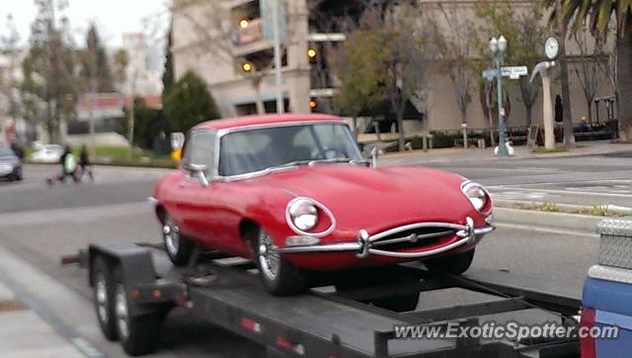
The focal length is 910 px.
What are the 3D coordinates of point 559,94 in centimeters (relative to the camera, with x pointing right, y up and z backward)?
(1561, 541, -5809)

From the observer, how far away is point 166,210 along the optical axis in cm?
912

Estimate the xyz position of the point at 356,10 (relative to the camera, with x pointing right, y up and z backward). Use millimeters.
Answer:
(2846, 11691, -62906)

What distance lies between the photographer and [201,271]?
7.77 meters

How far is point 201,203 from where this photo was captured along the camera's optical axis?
7.94 metres

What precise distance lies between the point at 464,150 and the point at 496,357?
44.4 metres

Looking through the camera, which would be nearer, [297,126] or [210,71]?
[297,126]

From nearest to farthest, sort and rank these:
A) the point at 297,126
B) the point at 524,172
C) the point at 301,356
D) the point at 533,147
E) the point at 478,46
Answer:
the point at 301,356, the point at 297,126, the point at 524,172, the point at 533,147, the point at 478,46

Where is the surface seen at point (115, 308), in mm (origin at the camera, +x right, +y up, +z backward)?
(-1781, -1142, -8031)

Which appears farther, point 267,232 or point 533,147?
point 533,147

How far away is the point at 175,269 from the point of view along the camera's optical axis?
854 cm

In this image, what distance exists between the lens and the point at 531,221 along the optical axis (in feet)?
48.0

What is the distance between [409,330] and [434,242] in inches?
73.9

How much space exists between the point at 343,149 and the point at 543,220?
7.17m

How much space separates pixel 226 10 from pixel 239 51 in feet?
14.9

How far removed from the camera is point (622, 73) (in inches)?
1679

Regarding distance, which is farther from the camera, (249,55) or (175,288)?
(249,55)

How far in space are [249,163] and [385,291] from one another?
181 cm

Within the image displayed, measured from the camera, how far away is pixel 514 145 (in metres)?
51.4

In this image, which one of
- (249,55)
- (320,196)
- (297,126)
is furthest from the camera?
(249,55)

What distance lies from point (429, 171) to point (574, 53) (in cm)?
5352

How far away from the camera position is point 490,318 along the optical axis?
6285mm

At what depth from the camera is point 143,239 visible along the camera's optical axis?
657 inches
